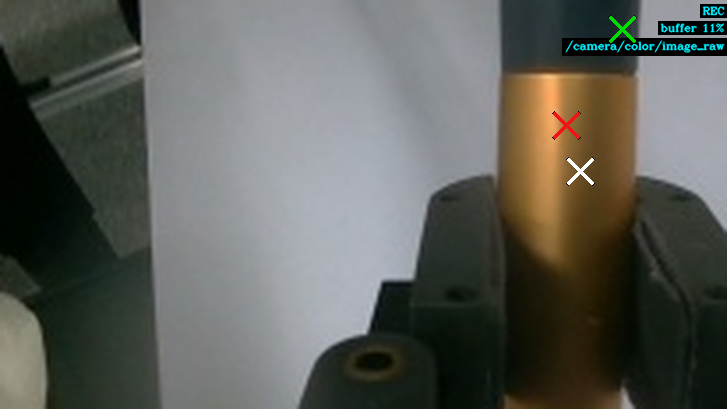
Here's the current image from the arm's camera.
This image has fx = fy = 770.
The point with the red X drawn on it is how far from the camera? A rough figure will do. 72 millimetres
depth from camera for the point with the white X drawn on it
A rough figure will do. 73 millimetres
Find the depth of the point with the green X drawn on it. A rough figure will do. 71 millimetres
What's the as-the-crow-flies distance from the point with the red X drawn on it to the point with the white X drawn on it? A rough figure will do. 5 millimetres
